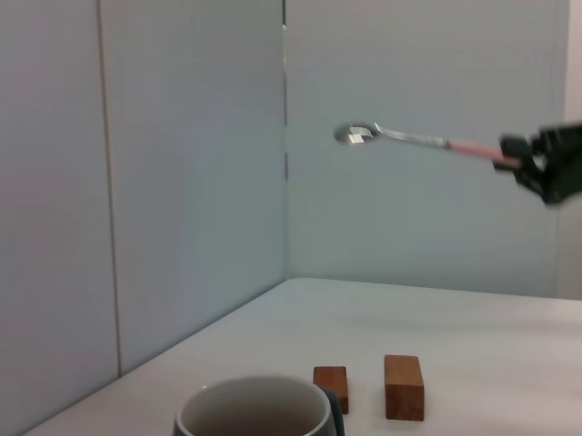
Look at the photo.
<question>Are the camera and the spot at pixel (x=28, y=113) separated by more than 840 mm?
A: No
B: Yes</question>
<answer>A: No</answer>
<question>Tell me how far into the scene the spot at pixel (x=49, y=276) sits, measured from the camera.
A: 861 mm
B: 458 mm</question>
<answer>B: 458 mm</answer>
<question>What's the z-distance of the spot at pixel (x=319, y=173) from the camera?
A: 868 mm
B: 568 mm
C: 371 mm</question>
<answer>A: 868 mm</answer>
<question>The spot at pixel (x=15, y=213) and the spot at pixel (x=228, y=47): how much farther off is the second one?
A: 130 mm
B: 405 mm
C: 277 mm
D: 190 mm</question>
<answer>C: 277 mm</answer>
